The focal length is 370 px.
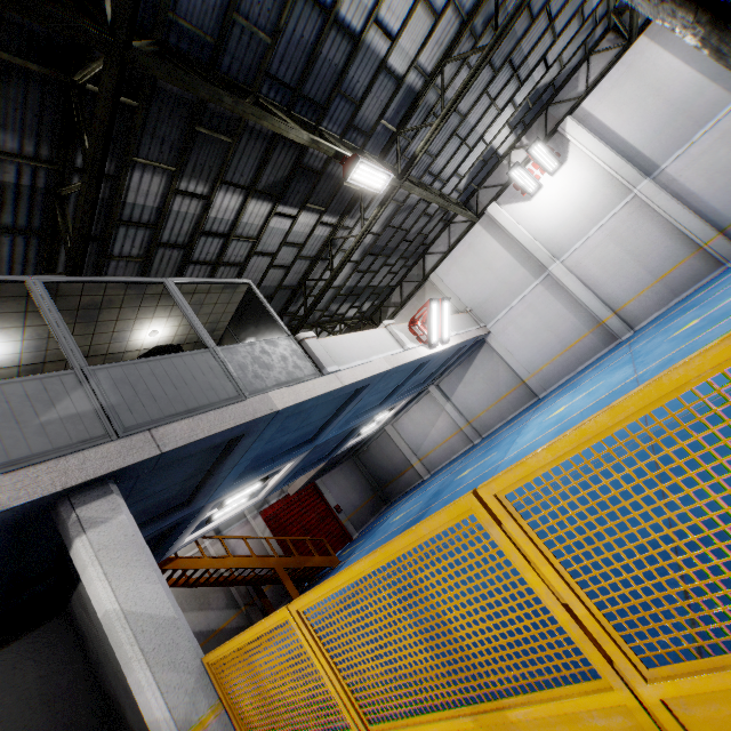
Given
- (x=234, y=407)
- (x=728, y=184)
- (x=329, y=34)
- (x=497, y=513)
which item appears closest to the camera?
(x=497, y=513)

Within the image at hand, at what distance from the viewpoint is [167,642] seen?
380cm

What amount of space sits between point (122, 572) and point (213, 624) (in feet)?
42.9

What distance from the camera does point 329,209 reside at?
38.2 ft

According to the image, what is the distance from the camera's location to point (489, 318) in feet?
57.6

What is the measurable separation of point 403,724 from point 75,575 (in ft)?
18.1

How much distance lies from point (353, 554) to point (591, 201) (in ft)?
56.2

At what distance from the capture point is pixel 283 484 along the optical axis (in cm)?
1438

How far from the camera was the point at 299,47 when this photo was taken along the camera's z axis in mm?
7223

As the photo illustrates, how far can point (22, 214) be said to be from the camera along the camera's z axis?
21.3ft

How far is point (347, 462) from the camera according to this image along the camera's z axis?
23.5 meters

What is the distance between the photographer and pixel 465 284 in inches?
705

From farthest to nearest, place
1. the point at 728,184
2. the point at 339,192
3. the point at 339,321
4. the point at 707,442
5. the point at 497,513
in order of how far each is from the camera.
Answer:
the point at 339,321, the point at 728,184, the point at 339,192, the point at 707,442, the point at 497,513

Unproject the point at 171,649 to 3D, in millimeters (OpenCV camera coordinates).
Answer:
(-2008, 2944, 3791)

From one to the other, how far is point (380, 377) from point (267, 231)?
542cm

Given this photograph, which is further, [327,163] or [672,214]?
[672,214]

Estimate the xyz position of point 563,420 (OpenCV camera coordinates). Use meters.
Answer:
(5.16, 1.44, 9.52)

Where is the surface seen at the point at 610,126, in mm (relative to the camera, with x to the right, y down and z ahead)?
(9259, -9043, 13812)

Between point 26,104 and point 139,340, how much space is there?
4.14m

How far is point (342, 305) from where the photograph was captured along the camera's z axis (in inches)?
695

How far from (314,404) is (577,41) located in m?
15.8

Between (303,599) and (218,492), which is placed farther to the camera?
(218,492)

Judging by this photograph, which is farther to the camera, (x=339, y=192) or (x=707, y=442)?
(x=339, y=192)
